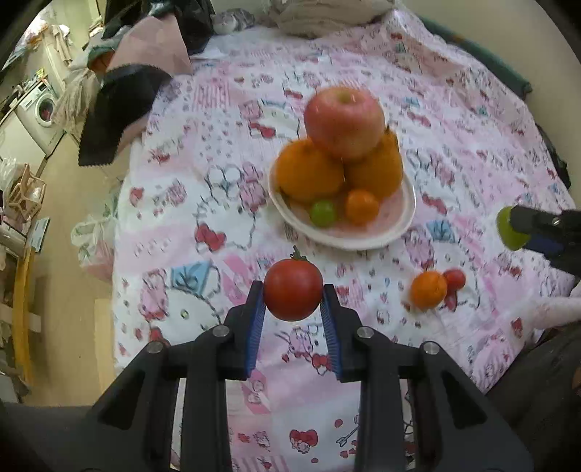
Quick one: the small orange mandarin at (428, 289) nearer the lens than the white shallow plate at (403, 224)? Yep.
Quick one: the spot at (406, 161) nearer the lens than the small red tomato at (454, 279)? Nope.
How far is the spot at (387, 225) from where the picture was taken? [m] 0.261 m.
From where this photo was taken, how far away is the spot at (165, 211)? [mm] 263 mm.
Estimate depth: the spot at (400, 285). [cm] 23.6 cm.
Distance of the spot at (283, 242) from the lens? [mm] 250 mm.
